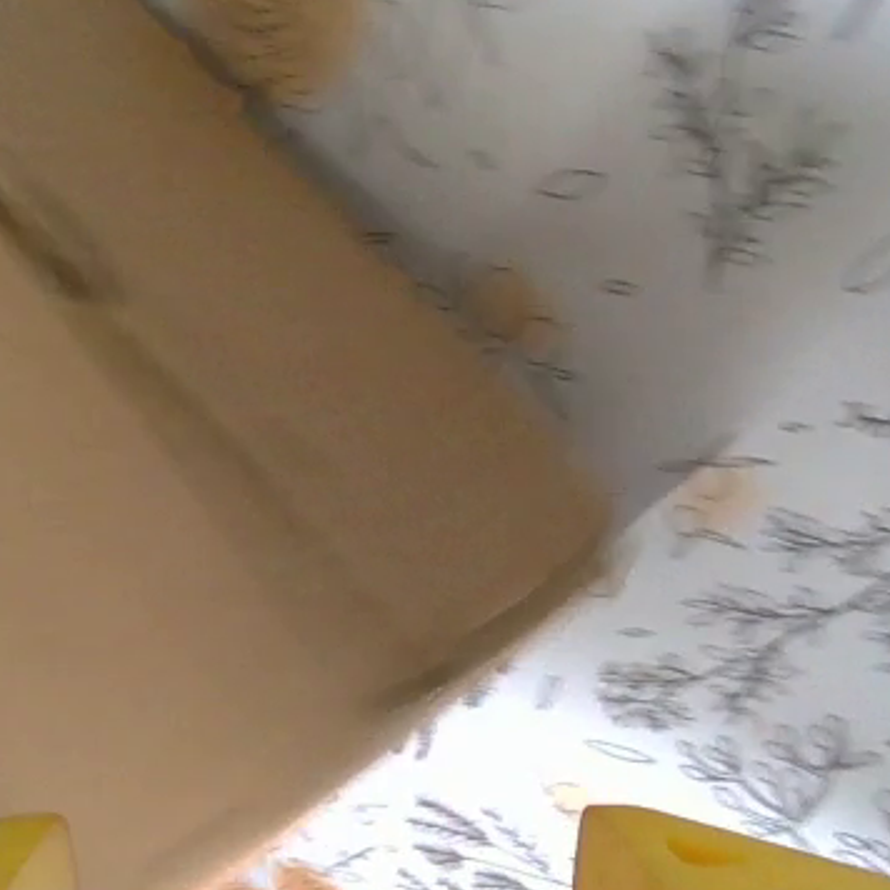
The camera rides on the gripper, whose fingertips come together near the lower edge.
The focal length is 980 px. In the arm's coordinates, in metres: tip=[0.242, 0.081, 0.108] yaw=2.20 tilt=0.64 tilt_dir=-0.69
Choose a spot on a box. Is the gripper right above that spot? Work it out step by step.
Box: at (143, 511)
Spot straight below the gripper: (670, 429)
Error right in the picture ≈ -0.057 m
Error up in the picture ≈ -0.002 m
Picture right, in the arm's axes = (cos(yaw), sin(yaw)) = (cos(2.20), sin(2.20)) = (-0.589, 0.808)
Picture up, in the arm's axes = (-sin(yaw), cos(yaw)) = (-0.808, -0.589)
Move = error right × picture right + error up × picture up = -0.057 × (-0.589, 0.808) + (-0.002) × (-0.808, -0.589) = (0.035, -0.045) m
New position = tip + move = (0.242, 0.081) + (0.035, -0.045) = (0.277, 0.036) m
Distance to move = √(0.035² + (-0.045)²) = 0.057 m
Lined up (within 0.02 m)? 0.057 ≥ 0.02, so no
